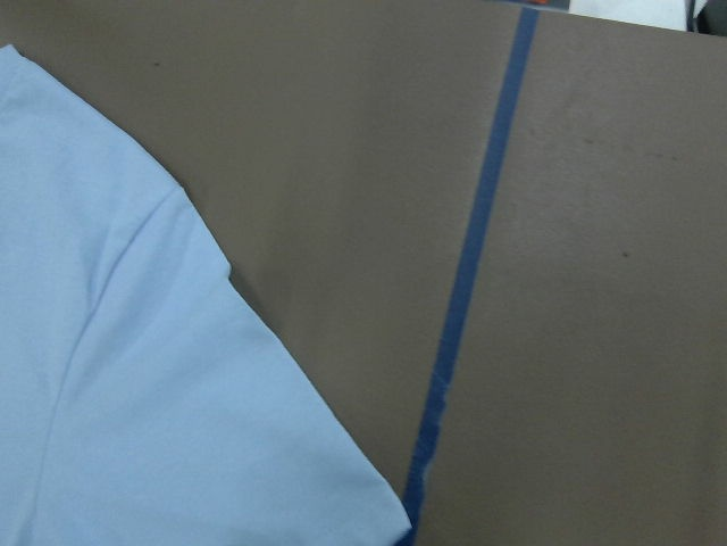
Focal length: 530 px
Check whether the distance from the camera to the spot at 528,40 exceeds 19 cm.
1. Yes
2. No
1. Yes

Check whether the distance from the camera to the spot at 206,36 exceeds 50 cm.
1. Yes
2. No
2. No

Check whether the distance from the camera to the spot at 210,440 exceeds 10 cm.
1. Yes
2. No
1. Yes

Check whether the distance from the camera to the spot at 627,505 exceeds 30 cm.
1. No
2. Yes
1. No

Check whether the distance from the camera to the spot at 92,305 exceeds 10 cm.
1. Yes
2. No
1. Yes

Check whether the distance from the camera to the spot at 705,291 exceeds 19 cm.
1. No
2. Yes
2. Yes

